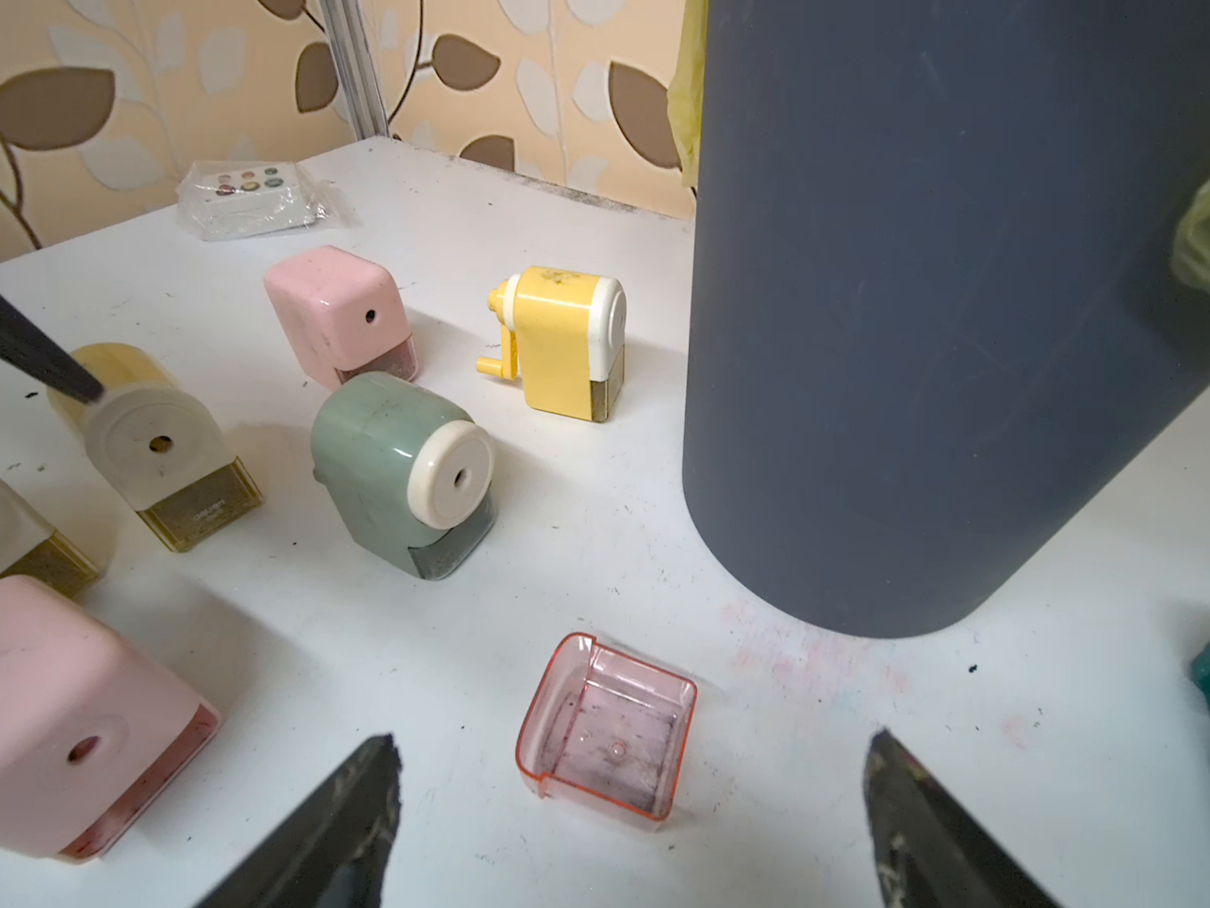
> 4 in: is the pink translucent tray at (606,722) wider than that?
No.
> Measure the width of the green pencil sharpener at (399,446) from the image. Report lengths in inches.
3.8
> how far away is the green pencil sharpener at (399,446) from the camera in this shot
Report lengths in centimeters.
23.2
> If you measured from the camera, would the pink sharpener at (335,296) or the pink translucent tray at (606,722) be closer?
pink translucent tray
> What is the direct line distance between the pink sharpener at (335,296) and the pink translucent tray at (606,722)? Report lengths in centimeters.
27.6
